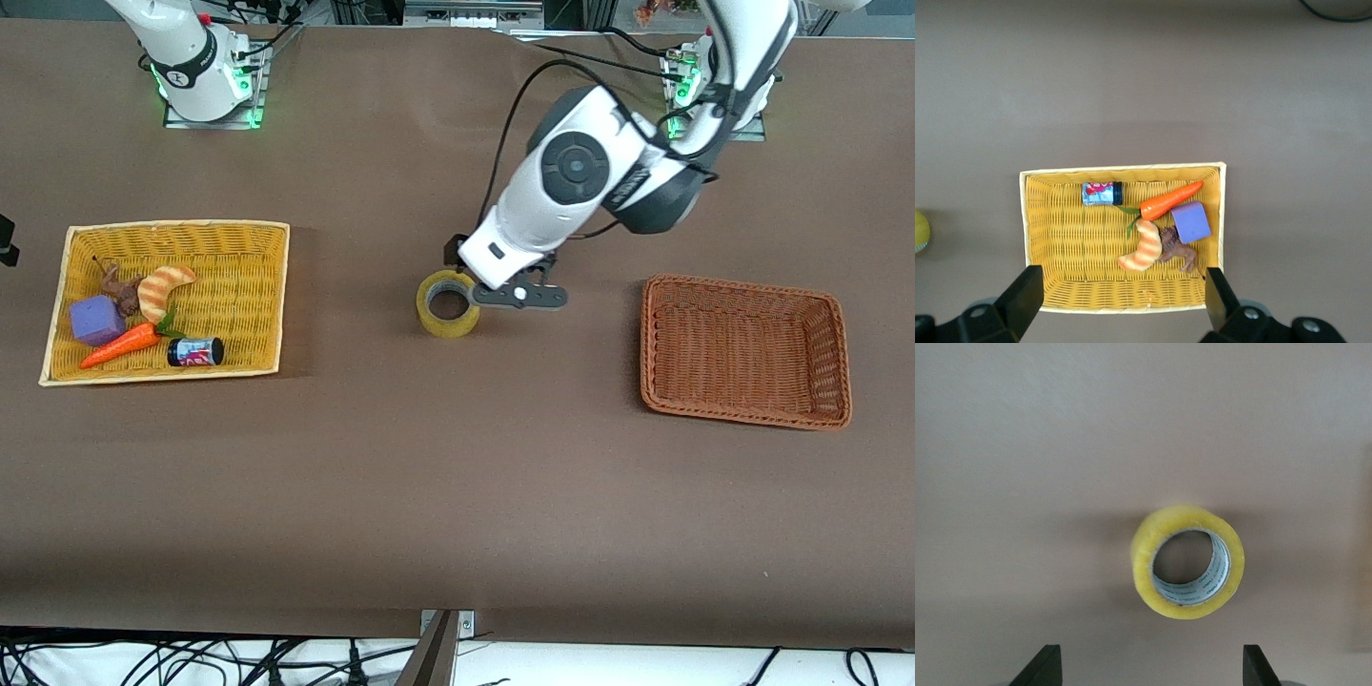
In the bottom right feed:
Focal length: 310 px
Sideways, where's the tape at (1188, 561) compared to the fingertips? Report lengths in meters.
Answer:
right: 0.029 m
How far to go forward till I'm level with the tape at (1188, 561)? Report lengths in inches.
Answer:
7.2 in
